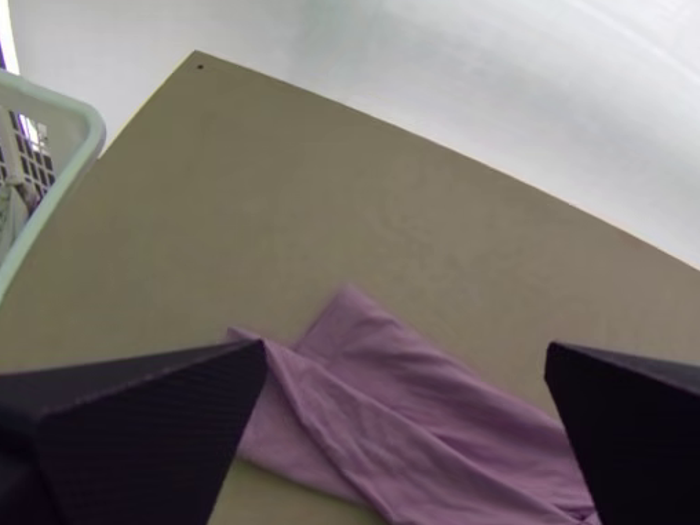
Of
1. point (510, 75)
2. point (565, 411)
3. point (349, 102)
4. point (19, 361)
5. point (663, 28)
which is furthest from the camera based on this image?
point (349, 102)

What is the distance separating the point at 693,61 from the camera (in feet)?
1.22

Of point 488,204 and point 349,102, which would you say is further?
point 349,102

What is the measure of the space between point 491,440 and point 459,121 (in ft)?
1.18

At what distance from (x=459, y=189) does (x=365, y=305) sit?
192mm

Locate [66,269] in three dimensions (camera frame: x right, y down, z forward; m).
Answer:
(-0.241, 0.009, 0.352)

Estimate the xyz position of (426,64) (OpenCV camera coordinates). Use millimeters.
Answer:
(81, -217, 483)

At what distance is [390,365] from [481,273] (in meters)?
0.14

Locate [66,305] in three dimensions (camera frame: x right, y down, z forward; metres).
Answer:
(-0.232, 0.037, 0.337)

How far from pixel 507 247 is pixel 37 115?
559 mm

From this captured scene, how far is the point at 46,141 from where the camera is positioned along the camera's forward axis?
1.576 feet

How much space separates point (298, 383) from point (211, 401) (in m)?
0.27

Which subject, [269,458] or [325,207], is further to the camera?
[325,207]

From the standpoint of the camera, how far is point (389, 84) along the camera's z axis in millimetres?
516

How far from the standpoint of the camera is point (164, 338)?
0.35 meters

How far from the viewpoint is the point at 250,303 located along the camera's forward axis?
381mm

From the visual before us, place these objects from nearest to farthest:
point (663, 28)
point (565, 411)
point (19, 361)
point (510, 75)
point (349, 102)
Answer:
point (565, 411), point (19, 361), point (663, 28), point (510, 75), point (349, 102)

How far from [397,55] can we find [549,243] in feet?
0.88

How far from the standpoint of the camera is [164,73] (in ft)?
1.90

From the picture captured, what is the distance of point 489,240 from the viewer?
477 millimetres

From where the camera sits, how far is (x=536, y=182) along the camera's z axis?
0.57 meters

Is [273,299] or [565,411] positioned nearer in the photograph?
[565,411]

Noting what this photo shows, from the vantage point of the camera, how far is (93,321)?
33.8 centimetres
